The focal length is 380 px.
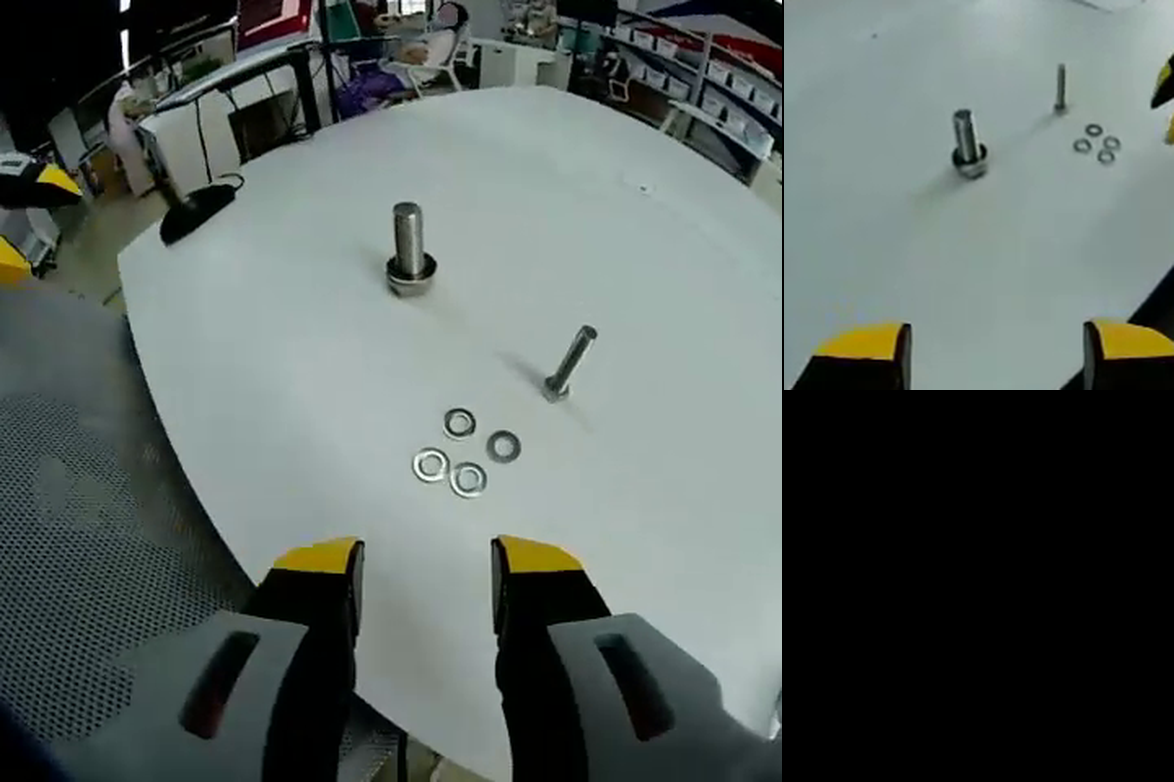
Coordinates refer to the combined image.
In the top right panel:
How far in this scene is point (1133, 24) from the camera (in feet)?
1.827

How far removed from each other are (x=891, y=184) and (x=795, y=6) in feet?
2.605

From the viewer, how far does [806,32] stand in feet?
2.271

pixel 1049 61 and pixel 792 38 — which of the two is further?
pixel 792 38

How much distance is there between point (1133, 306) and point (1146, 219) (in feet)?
0.286

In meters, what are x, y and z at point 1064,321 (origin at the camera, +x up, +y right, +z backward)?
(-0.096, 0.063, -0.271)

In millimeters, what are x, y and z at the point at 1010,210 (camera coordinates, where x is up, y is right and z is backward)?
(-14, 28, -344)

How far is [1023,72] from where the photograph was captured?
483 mm

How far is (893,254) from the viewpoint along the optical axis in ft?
1.070

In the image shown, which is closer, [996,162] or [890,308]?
[890,308]

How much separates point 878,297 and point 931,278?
0.159 feet

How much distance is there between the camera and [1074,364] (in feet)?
0.816

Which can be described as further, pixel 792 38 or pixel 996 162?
pixel 792 38

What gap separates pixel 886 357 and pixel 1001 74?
449 mm

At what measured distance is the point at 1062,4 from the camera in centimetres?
62.8

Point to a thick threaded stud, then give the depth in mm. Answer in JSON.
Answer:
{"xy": [967, 145], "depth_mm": 349}

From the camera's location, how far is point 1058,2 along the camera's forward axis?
24.94 inches

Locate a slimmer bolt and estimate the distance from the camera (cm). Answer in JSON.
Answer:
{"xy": [1062, 90], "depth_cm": 39.9}

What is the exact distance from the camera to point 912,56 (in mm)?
549

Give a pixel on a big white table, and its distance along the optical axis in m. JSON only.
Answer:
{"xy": [808, 188], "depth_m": 0.392}
